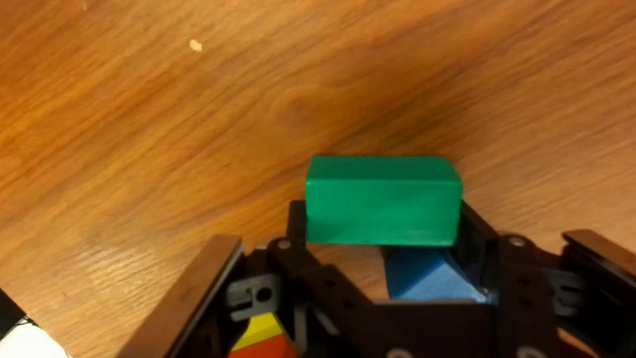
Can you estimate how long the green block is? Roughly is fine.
6 cm.
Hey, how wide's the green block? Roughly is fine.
4 cm.
